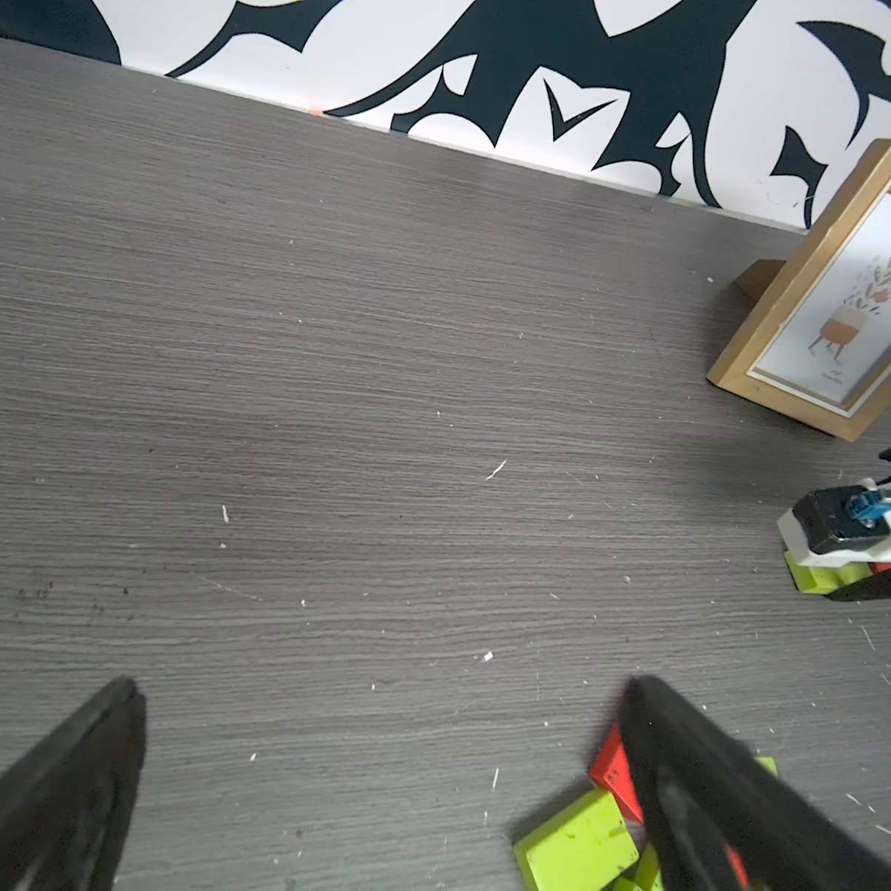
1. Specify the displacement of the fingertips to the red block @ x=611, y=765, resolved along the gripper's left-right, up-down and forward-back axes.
Right by 131 millimetres; down by 193 millimetres; forward by 104 millimetres.
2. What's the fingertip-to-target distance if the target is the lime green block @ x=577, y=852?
241 millimetres.
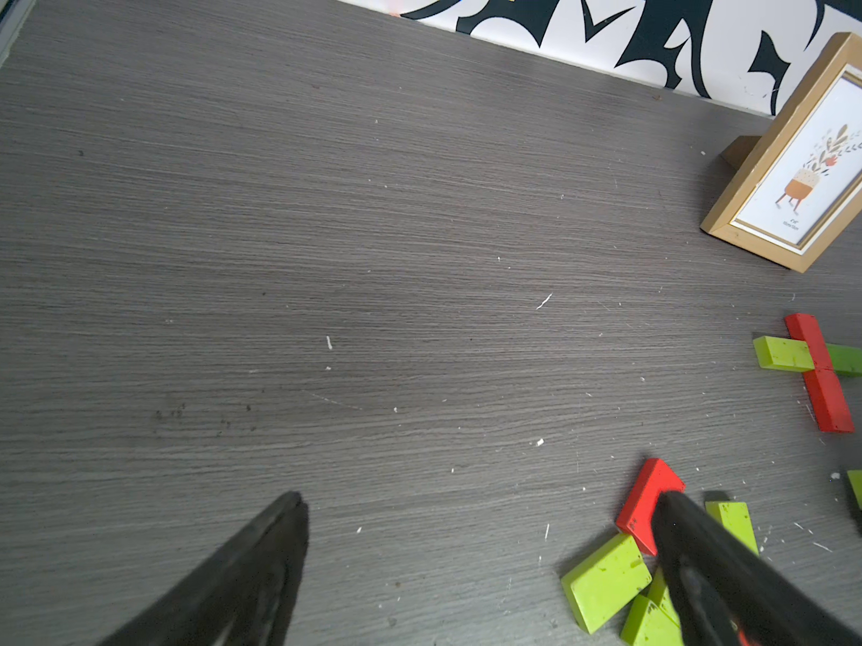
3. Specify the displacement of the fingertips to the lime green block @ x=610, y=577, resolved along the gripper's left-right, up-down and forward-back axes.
Right by 93 millimetres; down by 178 millimetres; forward by 81 millimetres.
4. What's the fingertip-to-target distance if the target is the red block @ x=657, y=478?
249 millimetres.
